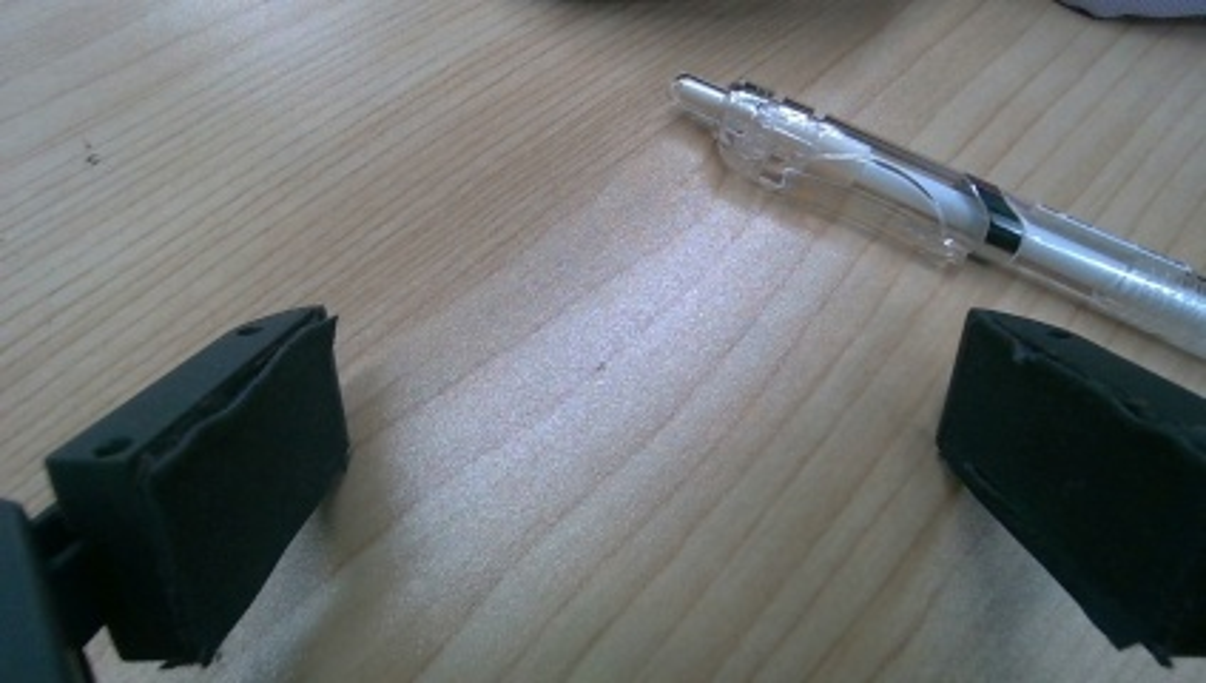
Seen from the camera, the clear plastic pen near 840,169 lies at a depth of 0.11 metres.
